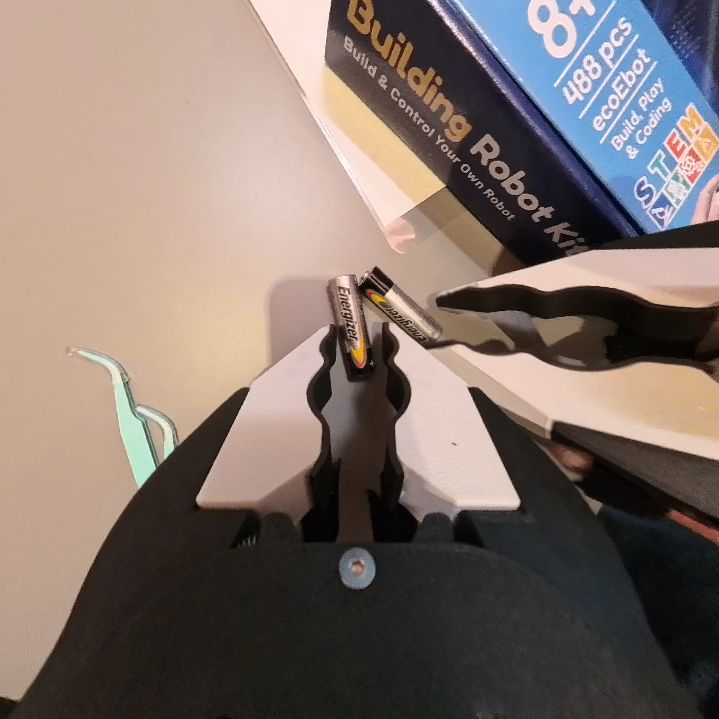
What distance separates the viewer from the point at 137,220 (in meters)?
0.131

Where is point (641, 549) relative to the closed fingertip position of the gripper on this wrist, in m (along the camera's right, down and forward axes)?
(0.209, 0.156, 0.071)

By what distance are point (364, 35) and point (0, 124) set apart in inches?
5.72

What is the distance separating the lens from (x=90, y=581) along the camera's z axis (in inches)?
2.01

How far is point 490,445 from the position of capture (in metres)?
0.075

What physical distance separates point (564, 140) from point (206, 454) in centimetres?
16.0

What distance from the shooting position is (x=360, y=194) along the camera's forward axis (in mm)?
153

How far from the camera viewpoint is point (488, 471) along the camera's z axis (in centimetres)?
6.9

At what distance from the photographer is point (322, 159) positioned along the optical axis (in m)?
0.147

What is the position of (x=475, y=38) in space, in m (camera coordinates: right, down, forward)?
(0.039, -0.108, 0.101)

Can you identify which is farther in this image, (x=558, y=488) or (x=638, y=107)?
(x=638, y=107)

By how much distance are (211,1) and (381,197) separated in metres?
0.106

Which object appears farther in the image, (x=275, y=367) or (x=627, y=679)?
(x=275, y=367)

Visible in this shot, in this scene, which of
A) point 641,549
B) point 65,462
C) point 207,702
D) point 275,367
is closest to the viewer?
point 207,702

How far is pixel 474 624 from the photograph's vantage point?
0.043m

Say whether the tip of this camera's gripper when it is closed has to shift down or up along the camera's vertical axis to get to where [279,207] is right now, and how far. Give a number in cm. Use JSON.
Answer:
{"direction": "up", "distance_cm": 5.7}

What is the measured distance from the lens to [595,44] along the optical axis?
111 millimetres

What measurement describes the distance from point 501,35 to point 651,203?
8.8 cm

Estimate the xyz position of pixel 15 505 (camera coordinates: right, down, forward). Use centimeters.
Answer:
(-14.6, 6.2, 12.8)

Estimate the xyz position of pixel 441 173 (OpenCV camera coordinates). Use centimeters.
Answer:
(4.3, -9.6, 15.7)

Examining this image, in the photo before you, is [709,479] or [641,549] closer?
[709,479]

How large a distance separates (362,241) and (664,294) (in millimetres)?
120

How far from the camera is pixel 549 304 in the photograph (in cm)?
11.8

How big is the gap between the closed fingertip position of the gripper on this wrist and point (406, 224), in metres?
0.062

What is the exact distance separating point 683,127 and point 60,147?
25.4 centimetres

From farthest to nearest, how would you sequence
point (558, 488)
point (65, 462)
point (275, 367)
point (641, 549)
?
point (641, 549) → point (65, 462) → point (275, 367) → point (558, 488)

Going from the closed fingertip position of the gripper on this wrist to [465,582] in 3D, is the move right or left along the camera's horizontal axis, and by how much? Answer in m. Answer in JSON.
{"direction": "right", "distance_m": 0.017}
